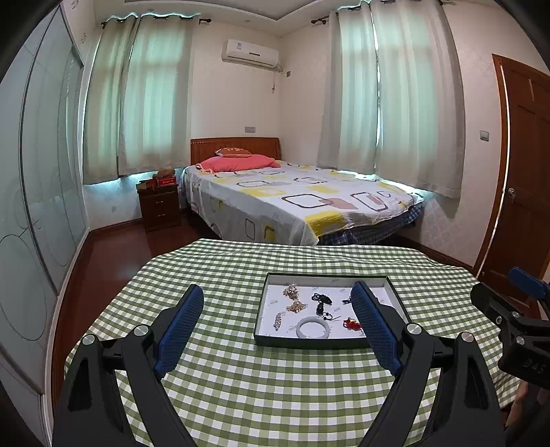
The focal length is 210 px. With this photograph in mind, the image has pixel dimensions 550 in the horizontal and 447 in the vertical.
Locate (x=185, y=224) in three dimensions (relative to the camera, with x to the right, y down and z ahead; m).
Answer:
(-1.031, -0.066, 2.213)

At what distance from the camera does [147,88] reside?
167.3 cm

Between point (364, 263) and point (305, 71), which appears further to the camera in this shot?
point (305, 71)

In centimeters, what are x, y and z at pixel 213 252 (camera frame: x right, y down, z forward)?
(-22.4, 7.9, 70.8)

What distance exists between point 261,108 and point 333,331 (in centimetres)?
310.1

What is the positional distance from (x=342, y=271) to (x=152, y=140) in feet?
7.967

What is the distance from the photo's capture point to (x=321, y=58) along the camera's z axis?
200.1cm

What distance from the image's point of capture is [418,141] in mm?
1406

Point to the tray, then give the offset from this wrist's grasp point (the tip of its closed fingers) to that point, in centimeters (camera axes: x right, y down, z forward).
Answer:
(309, 342), offset (5.8, 16.9, 21.2)

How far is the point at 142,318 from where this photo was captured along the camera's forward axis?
38.9 centimetres

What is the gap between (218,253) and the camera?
701 millimetres

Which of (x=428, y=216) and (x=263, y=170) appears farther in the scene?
(x=263, y=170)

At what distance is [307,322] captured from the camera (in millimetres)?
421

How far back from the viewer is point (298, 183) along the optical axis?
153.9 centimetres

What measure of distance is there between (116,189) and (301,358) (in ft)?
8.437

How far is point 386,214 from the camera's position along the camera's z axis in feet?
3.998

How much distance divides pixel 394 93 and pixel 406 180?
0.856 meters

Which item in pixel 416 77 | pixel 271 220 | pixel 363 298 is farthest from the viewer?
pixel 416 77
